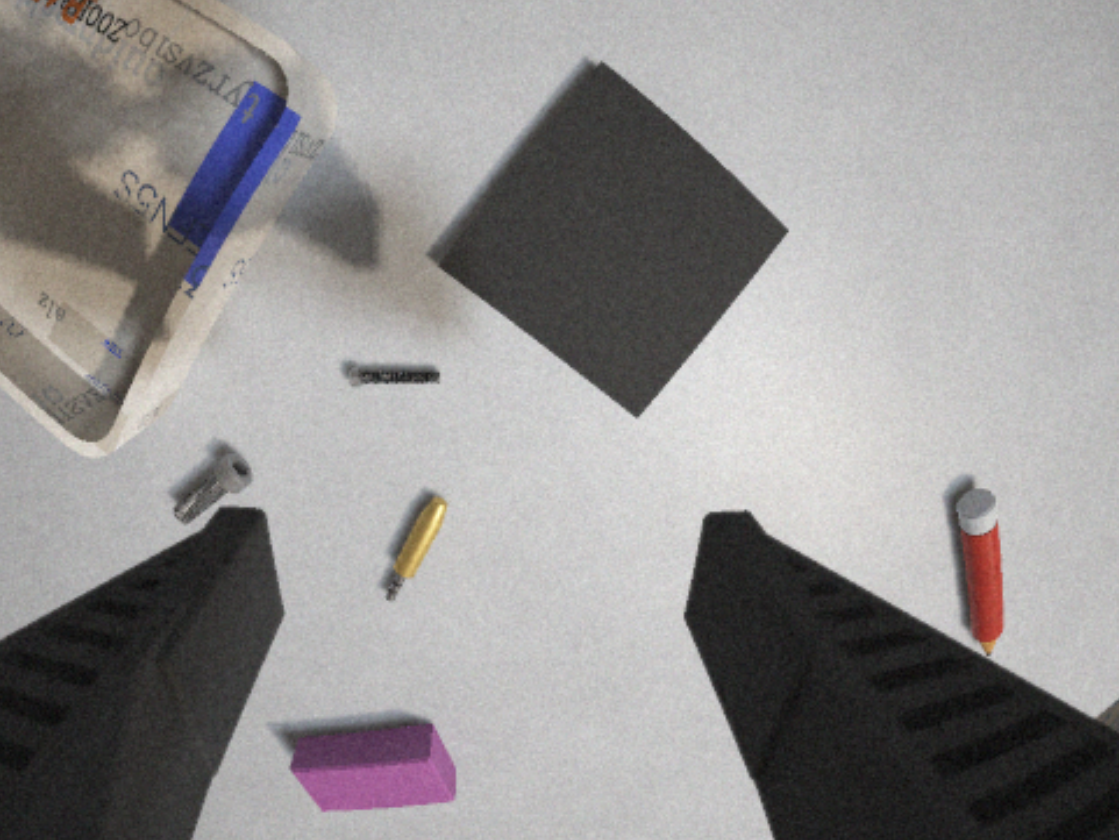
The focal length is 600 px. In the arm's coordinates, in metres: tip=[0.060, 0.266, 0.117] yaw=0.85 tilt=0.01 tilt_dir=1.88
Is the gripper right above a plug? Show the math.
Plug: pixel (417, 543)
Going straight down, the gripper lands at: (483, 383)
Gap right in the image ≈ -0.022 m
Gap up in the image ≈ -0.051 m
Image right, in the arm's axes = (cos(yaw), sin(yaw)) = (cos(0.85), sin(0.85)) = (0.660, 0.751)
Image up, in the arm's axes = (-sin(yaw), cos(yaw)) = (-0.751, 0.660)
Move = gap right * image right + gap up * image up = -0.022 * (0.660, 0.751) + (-0.051) * (-0.751, 0.660) = (0.024, -0.050) m
Goal = tip + move = (0.060, 0.266) + (0.024, -0.050) = (0.084, 0.216) m
Distance to move = sqrt(0.024^2 + (-0.050)^2) = 0.055 m
Lined up (within 0.02 m)? 0.055 >= 0.02, so no
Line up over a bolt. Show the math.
Bolt: pixel (391, 378)
Going straight down, the gripper lands at: (483, 383)
Gap right in the image ≈ -0.027 m
Gap up in the image ≈ 0.002 m
Image right, in the arm's axes = (cos(yaw), sin(yaw)) = (cos(0.85), sin(0.85)) = (0.660, 0.751)
Image up, in the arm's axes = (-sin(yaw), cos(yaw)) = (-0.751, 0.660)
Move = gap right * image right + gap up * image up = -0.027 * (0.660, 0.751) + 0.002 * (-0.751, 0.660) = (-0.019, -0.019) m
Goal = tip + move = (0.060, 0.266) + (-0.019, -0.019) = (0.041, 0.247) m
Distance to move = sqrt((-0.019)^2 + (-0.019)^2) = 0.027 m
Lined up before the move (within 0.02 m)? 0.027 >= 0.02, so no
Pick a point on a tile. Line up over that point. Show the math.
Tile: pixel (615, 240)
Going straight down, the gripper lands at: (483, 383)
Gap right in the image ≈ 0.036 m
Gap up in the image ≈ 0.044 m
Image right, in the arm's axes = (cos(yaw), sin(yaw)) = (cos(0.85), sin(0.85)) = (0.660, 0.751)
Image up, in the arm's axes = (-sin(yaw), cos(yaw)) = (-0.751, 0.660)
Move = gap right * image right + gap up * image up = 0.036 * (0.660, 0.751) + 0.044 * (-0.751, 0.660) = (-0.009, 0.056) m
Goal = tip + move = (0.060, 0.266) + (-0.009, 0.056) = (0.051, 0.322) m
Distance to move = sqrt((-0.009)^2 + 0.056^2) = 0.057 m
Lined up before the move (within 0.02 m)? 0.057 >= 0.02, so no
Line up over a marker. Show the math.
Marker: pixel (982, 564)
Going straight down, the gripper lands at: (483, 383)
Gap right in the image ≈ 0.212 m
Gap up in the image ≈ -0.075 m
Image right, in the arm's axes = (cos(yaw), sin(yaw)) = (cos(0.85), sin(0.85)) = (0.660, 0.751)
Image up, in the arm's axes = (-sin(yaw), cos(yaw)) = (-0.751, 0.660)
Move = gap right * image right + gap up * image up = 0.212 * (0.660, 0.751) + (-0.075) * (-0.751, 0.660) = (0.196, 0.110) m
Goal = tip + move = (0.060, 0.266) + (0.196, 0.110) = (0.256, 0.376) m
Distance to move = sqrt(0.196^2 + 0.110^2) = 0.225 m
Lined up before the move (within 0.02 m)? 0.225 >= 0.02, so no
